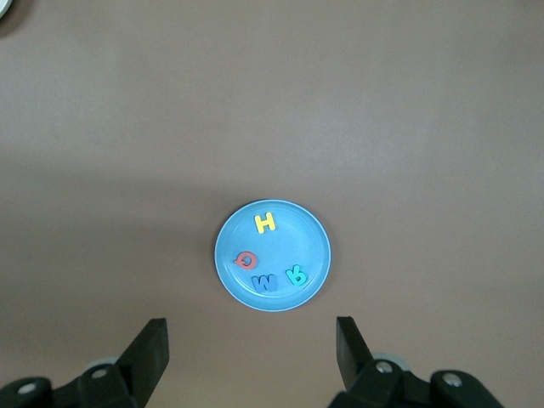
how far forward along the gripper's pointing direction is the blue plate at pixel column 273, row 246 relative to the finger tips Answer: The blue plate at pixel column 273, row 246: 41 cm.
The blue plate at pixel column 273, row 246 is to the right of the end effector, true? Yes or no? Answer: yes
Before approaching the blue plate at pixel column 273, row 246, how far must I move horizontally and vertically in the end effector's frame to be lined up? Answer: Shift 1 cm right and 6 cm down.
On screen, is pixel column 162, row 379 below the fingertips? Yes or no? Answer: Yes.
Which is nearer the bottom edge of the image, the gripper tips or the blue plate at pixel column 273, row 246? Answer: The gripper tips are closer to the bottom edge than the blue plate at pixel column 273, row 246.
